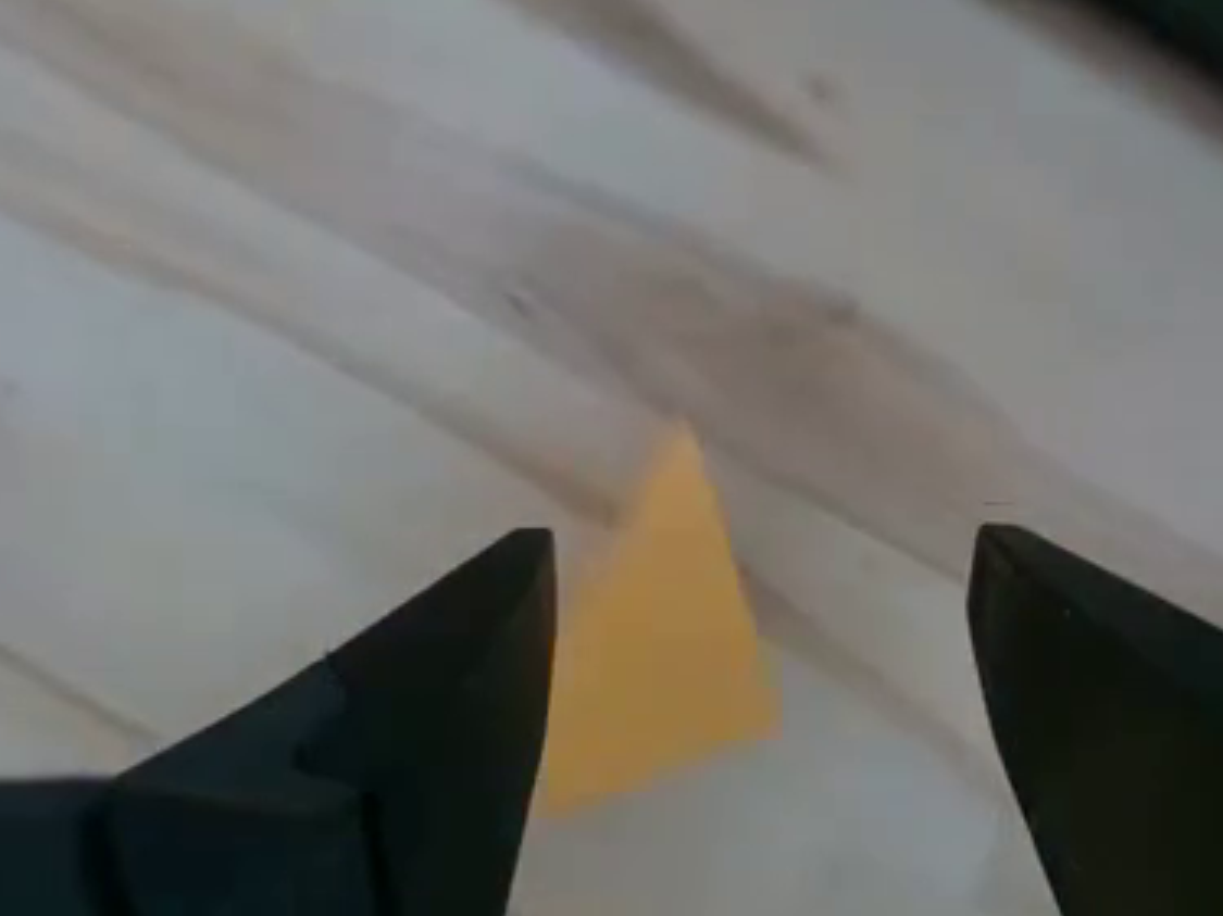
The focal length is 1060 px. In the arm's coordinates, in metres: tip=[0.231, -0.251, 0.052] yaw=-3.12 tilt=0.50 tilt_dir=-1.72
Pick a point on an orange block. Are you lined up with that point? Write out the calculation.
Orange block: pixel (653, 656)
Where the gripper would land: (704, 560)
Gap right in the image: about -0.008 m
Gap up in the image: about -0.015 m
Image right, in the arm's axes = (cos(yaw), sin(yaw)) = (cos(-3.12), sin(-3.12)) = (-1.000, -0.022)
Image up, in the arm's axes = (-sin(yaw), cos(yaw)) = (0.022, -1.000)
Move = gap right * image right + gap up * image up = -0.008 * (-1.000, -0.022) + (-0.015) * (0.022, -1.000) = (0.008, 0.015) m
Target = tip + move = (0.231, -0.251) + (0.008, 0.015) = (0.239, -0.236) m
Distance to move = sqrt(0.008^2 + 0.015^2) = 0.017 m
Lined up (within 0.02 m)? 0.017 < 0.02, so yes
